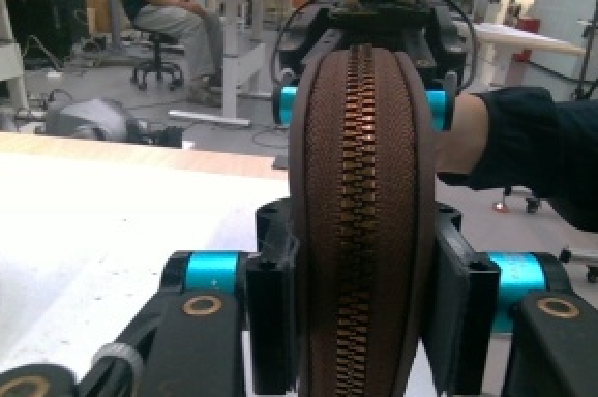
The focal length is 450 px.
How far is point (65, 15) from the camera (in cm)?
351.5
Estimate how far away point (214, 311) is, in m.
0.07
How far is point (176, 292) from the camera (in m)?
0.09
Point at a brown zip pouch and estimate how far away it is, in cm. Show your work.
Position in the image: (361, 133)
Edge pixels: (301, 249), (431, 249)
Size in the image = 431 - 301 = 130 px
True size ≈ 2.5 cm
Distance from the camera = focal length * true size / size in the image = 450 * 2.5 / 130 = 8.7 cm
